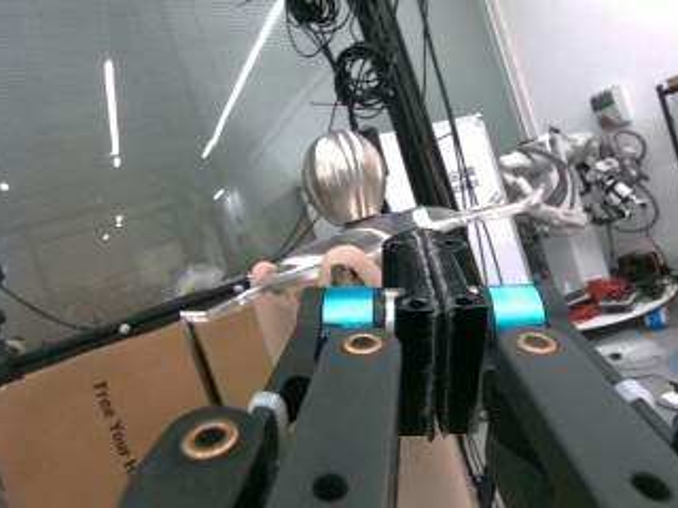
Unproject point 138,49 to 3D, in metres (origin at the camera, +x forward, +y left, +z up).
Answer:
(2.586, 1.088, 1.118)

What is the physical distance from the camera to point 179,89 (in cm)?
265.4

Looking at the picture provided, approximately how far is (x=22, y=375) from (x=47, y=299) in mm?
1583

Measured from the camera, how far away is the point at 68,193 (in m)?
2.387

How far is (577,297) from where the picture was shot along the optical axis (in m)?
2.626

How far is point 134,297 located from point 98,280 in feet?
0.611

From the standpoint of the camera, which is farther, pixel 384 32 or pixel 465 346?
pixel 384 32

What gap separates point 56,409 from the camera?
4.958 ft

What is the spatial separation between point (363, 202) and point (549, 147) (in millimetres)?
2892

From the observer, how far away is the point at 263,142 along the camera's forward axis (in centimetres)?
282.7

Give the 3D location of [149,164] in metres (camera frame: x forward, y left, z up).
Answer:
(2.558, 1.016, 0.486)

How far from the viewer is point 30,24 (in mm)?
2386

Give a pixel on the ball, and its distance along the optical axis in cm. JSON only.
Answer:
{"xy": [344, 178], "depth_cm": 16.9}

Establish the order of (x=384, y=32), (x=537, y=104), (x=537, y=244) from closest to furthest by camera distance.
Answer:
1. (x=384, y=32)
2. (x=537, y=244)
3. (x=537, y=104)

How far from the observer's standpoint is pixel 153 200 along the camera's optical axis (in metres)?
2.547

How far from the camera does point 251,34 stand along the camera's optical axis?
285.4 cm

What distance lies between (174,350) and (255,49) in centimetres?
199.2

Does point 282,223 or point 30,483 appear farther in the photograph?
point 282,223
